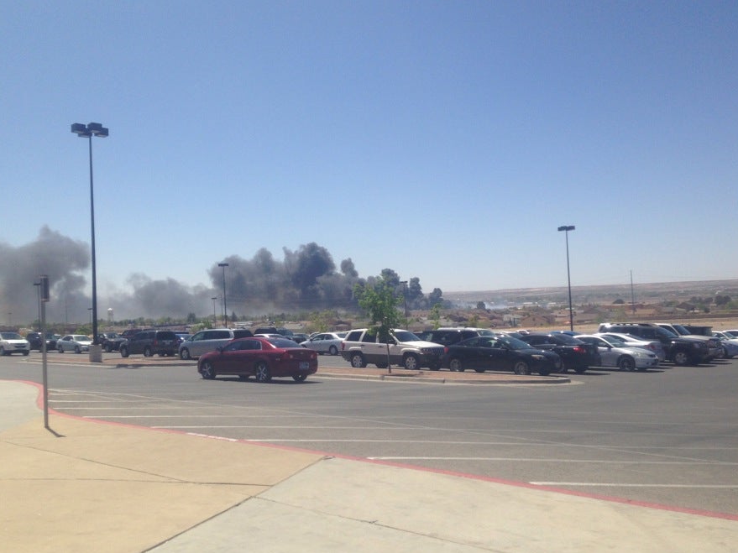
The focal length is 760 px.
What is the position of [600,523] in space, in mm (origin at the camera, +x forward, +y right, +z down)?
(6895, 2099, 2238)

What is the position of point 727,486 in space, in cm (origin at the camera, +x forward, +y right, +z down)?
(857, 404, 237)

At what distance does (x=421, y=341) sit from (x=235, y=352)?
786 centimetres

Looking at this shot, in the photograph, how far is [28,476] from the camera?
9.06 m

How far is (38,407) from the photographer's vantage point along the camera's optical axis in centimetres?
1586

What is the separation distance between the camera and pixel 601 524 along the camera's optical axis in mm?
6844

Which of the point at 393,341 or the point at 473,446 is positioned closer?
the point at 473,446

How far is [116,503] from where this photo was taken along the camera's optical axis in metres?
7.71

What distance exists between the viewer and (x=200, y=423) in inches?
540

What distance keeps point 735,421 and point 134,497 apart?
11095 millimetres

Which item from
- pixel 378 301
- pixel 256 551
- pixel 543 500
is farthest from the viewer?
pixel 378 301

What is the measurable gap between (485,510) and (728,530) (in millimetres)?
2124

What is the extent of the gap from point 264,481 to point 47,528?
7.79 ft

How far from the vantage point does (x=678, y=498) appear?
7.95 meters

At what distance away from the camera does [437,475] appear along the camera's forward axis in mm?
8794

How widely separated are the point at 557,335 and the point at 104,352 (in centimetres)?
3303

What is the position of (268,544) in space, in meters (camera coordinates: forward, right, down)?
(6.34, -0.84, 2.23)

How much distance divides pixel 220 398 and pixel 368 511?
11957mm

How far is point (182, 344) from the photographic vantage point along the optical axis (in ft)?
126

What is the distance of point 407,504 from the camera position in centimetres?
752

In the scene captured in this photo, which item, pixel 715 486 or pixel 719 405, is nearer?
pixel 715 486

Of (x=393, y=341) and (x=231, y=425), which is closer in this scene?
(x=231, y=425)

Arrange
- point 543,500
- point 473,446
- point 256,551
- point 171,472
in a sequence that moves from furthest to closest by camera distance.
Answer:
point 473,446
point 171,472
point 543,500
point 256,551
